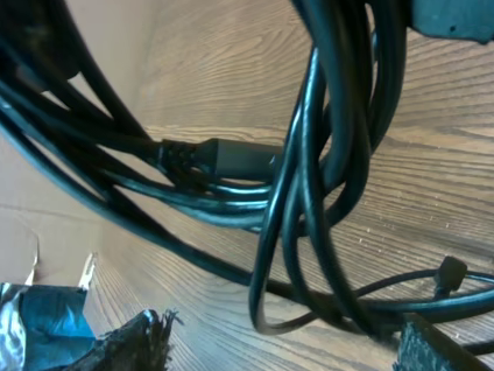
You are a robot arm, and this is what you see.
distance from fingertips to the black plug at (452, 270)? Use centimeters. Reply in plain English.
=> Straight-line range from the fingertips to the black plug at (452, 270): 17.8 centimeters.
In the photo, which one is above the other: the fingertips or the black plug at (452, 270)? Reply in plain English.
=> In the photo, the black plug at (452, 270) is above the fingertips.
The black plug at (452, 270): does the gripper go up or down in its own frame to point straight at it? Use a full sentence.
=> For pointing at the black plug at (452, 270), the required vertical shift in gripper coordinates is down.
